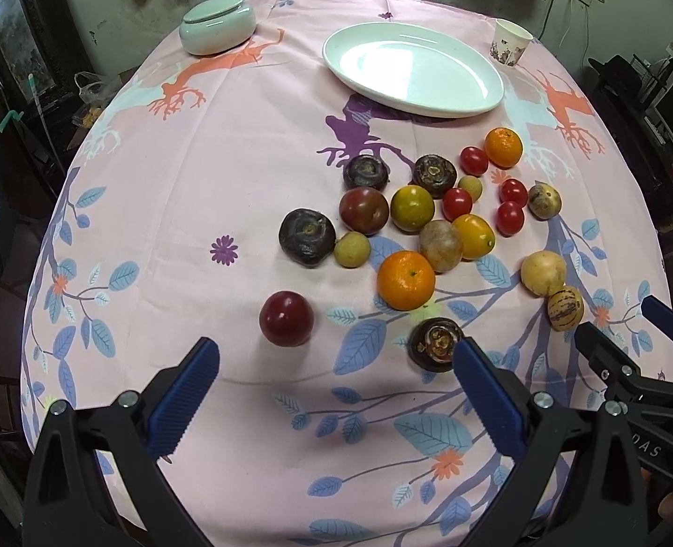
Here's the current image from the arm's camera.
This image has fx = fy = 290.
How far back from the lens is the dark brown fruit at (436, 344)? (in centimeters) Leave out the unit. 20.0
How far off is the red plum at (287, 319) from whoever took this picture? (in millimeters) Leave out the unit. 191
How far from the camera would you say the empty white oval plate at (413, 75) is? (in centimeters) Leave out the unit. 32.1
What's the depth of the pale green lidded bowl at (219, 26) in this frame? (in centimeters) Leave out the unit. 30.2
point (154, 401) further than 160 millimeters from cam Nope
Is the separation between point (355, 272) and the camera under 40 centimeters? Yep
